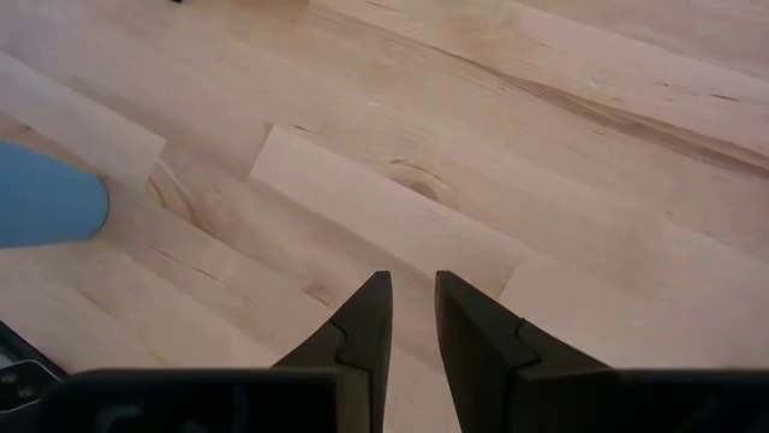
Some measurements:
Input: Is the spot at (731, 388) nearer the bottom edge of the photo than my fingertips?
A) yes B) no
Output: A
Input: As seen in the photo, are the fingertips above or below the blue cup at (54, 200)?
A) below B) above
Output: A
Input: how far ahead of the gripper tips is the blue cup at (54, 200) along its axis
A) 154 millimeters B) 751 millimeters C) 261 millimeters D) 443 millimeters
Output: A
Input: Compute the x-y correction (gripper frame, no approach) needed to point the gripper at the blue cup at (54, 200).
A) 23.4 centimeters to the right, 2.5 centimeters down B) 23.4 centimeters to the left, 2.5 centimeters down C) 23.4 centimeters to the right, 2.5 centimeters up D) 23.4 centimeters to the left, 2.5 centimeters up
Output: B
